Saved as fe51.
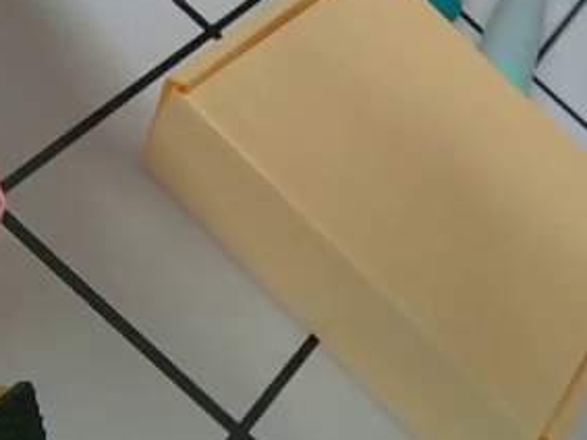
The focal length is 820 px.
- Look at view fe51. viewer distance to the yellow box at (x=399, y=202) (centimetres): 24.6
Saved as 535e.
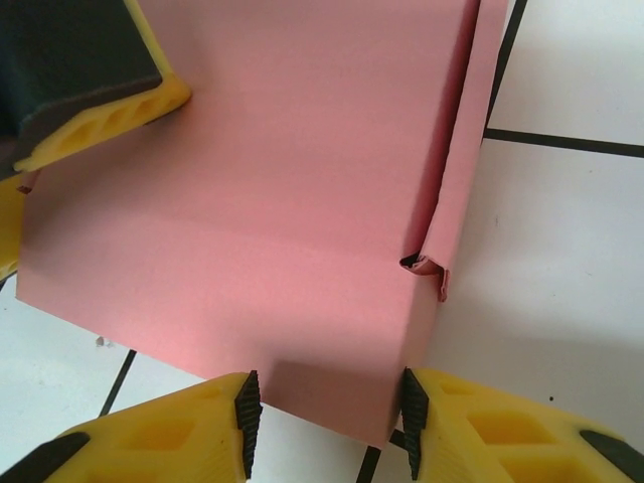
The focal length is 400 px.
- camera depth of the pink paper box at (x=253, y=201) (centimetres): 11.0
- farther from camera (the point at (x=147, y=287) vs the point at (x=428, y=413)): point at (x=147, y=287)
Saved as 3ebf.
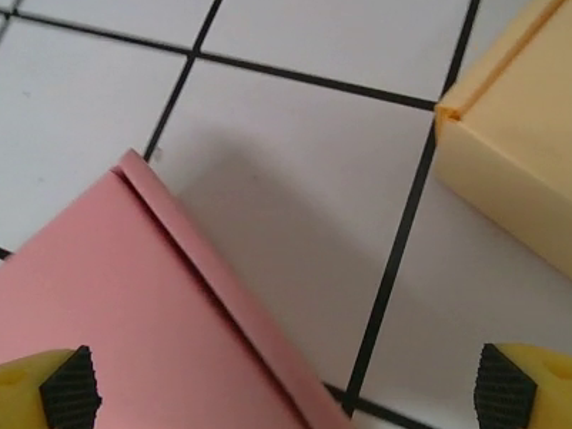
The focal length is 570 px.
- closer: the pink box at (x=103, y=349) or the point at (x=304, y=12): pink box at (x=103, y=349)
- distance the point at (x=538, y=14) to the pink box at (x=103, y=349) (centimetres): 14.8
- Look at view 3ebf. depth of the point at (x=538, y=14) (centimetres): 14.9
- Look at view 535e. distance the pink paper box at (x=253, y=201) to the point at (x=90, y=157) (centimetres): 7.3
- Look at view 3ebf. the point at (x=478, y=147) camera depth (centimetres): 14.7
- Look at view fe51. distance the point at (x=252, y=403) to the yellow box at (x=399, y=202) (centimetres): 7.3
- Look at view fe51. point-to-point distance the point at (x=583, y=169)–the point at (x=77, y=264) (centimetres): 16.9
